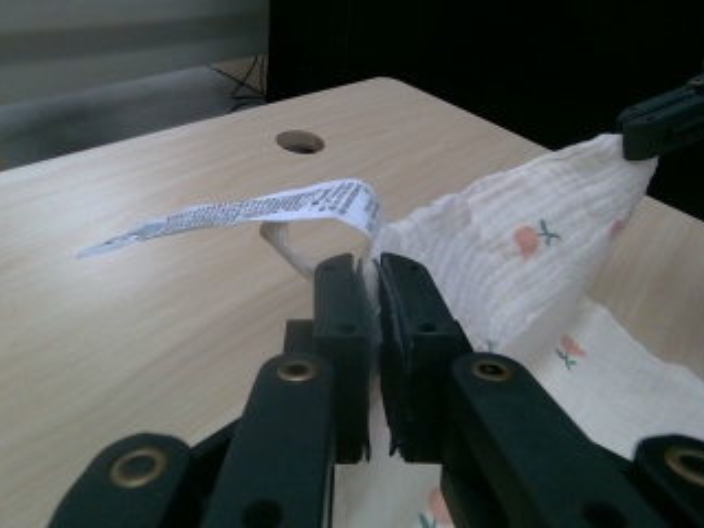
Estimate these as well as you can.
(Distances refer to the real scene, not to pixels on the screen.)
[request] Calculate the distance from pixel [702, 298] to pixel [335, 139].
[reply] around 13.8 inches
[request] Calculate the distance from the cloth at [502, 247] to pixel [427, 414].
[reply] around 6.7 inches
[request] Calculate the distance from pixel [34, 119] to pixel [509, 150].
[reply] around 67.6 inches
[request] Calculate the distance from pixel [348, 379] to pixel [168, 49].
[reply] around 67.4 inches
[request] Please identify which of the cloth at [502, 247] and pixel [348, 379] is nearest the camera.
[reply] pixel [348, 379]
